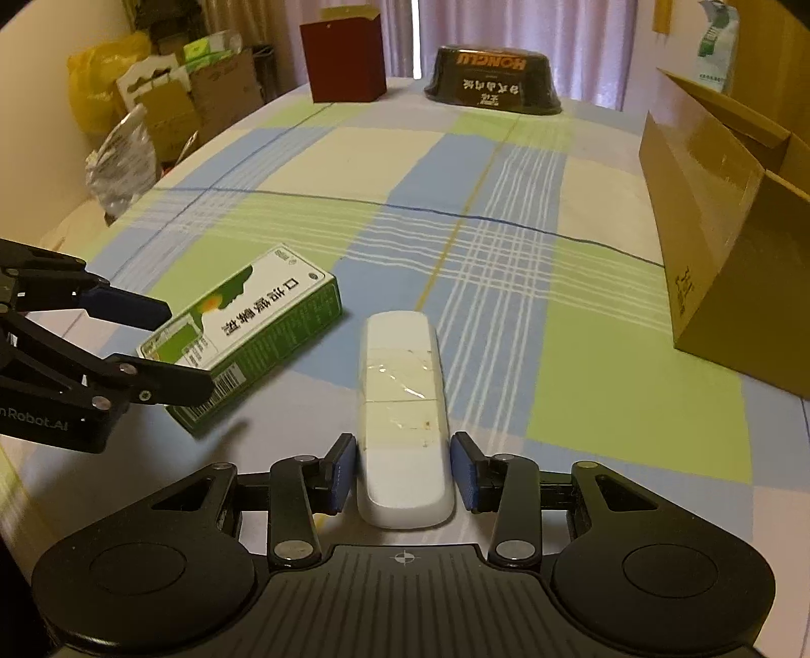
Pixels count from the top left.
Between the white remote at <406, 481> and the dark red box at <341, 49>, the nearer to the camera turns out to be the white remote.
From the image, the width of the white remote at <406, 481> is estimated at 1.3 in.
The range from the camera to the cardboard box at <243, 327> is 7.2 in.
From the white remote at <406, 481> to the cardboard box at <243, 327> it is 4.5 in.
